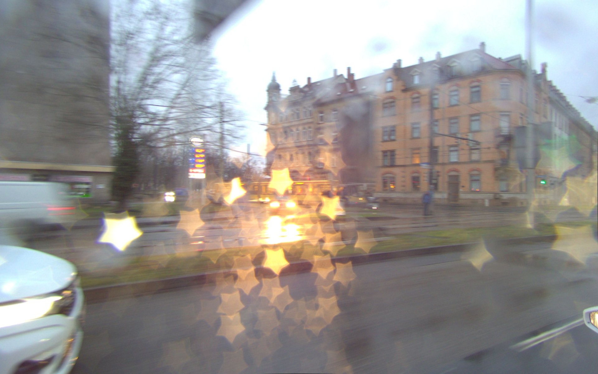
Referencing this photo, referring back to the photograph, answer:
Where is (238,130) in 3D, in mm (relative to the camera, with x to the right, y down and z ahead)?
(-4806, -4299, 23335)

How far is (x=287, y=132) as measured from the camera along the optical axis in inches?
2205

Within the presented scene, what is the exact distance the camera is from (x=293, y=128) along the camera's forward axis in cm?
5517

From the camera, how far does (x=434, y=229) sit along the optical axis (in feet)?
32.0

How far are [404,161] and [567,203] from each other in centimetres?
1813

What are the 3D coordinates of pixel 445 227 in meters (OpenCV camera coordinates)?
(4.79, 1.21, 10.17)

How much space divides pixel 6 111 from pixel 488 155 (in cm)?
5128

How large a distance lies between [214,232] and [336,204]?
32.3 feet

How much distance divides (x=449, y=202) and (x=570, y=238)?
29.1 m

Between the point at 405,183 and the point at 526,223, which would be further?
the point at 405,183

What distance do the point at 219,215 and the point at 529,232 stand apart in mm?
16688

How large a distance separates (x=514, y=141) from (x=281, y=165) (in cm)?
4665

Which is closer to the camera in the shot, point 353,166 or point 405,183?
point 353,166

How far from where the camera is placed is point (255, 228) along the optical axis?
12428mm

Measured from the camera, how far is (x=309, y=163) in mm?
52871

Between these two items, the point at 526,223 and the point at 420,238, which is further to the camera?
the point at 526,223

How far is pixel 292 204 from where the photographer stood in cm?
2480

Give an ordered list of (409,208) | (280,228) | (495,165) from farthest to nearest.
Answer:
(409,208), (495,165), (280,228)

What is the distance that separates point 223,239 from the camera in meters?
9.08

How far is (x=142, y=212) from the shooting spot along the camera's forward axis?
19141 mm

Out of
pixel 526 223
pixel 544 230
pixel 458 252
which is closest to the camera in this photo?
pixel 458 252

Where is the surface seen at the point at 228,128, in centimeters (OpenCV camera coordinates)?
(-489, -392, 2053)

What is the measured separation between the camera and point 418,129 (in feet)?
135
